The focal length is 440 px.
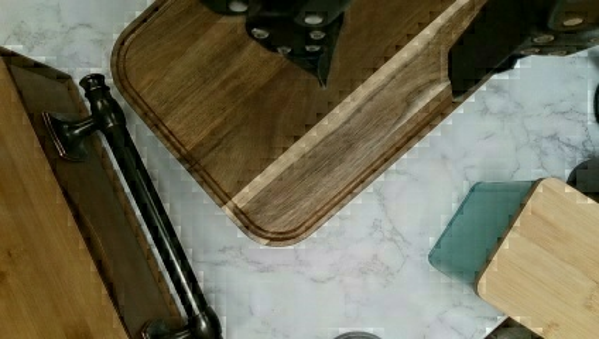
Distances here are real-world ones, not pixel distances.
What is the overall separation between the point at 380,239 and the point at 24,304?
352 millimetres

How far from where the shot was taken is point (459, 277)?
40.2 centimetres

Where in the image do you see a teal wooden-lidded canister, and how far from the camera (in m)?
(536, 247), 0.348 m

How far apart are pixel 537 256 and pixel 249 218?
0.283 m

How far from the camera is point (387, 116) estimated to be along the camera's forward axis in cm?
48.6

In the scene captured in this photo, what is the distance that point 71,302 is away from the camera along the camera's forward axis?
14.89 inches

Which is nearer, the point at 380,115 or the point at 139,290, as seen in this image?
the point at 139,290

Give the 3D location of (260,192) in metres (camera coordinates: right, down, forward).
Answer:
(-0.051, 0.031, 0.486)

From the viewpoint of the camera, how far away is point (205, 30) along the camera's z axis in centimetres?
49.6

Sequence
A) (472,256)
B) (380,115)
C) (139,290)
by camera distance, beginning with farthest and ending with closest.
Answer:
(380,115)
(139,290)
(472,256)

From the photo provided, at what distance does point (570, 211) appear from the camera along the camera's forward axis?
0.347m

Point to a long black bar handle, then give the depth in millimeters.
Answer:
(146, 211), 422 millimeters

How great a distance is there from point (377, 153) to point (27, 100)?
351mm

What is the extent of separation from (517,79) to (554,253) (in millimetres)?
227

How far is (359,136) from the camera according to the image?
48.5 cm

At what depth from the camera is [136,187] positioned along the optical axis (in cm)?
42.3

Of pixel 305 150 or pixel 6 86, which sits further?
pixel 305 150

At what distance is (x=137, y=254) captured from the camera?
46.9 cm

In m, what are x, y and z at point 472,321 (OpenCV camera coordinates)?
(0.188, 0.177, 0.494)

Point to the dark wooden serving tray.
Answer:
[233,119]
